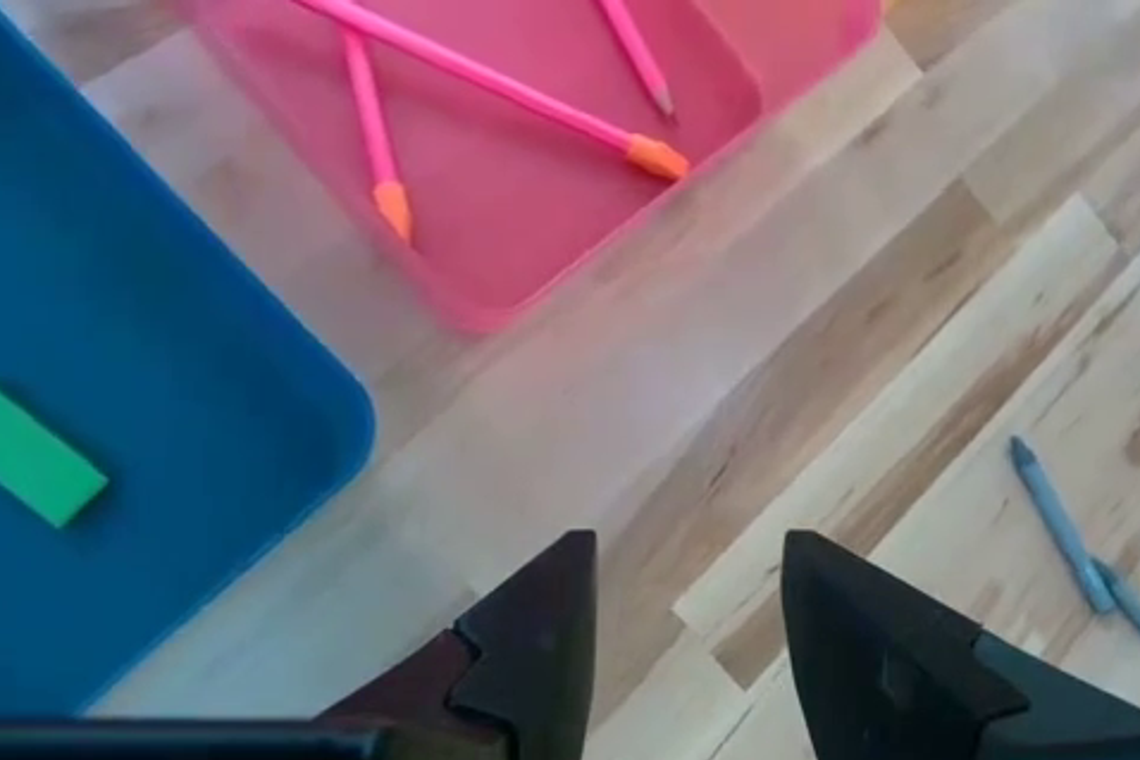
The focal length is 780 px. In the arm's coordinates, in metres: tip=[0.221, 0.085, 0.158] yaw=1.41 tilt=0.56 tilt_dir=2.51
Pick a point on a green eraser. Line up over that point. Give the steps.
Green eraser: at (15, 449)
Spot straight below the gripper: (533, 557)
Gap right in the image ≈ -0.158 m
Gap up in the image ≈ 0.033 m
Image right, in the arm's axes = (cos(yaw), sin(yaw)) = (cos(1.41), sin(1.41)) = (0.160, 0.987)
Image up, in the arm's axes = (-sin(yaw), cos(yaw)) = (-0.987, 0.160)
Move = gap right * image right + gap up * image up = -0.158 * (0.160, 0.987) + 0.033 * (-0.987, 0.160) = (-0.058, -0.151) m
Target = tip + move = (0.221, 0.085) + (-0.058, -0.151) = (0.163, -0.066) m
Distance to move = sqrt((-0.058)^2 + (-0.151)^2) = 0.162 m
Lined up before moving (within 0.02 m)? 0.162 >= 0.02, so no
